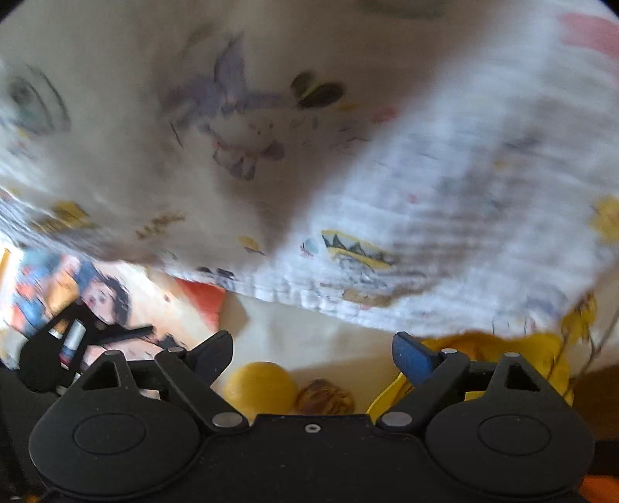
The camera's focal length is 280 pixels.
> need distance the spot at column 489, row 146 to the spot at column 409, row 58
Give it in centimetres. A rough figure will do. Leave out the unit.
4
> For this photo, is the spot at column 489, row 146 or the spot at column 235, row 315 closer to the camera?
spot at column 489, row 146
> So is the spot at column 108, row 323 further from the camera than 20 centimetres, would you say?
Yes
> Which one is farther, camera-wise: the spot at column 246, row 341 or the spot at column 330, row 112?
spot at column 246, row 341
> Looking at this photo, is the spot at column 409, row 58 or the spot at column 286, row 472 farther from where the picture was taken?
spot at column 409, row 58
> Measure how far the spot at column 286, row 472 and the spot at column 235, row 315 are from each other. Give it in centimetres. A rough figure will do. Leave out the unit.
27
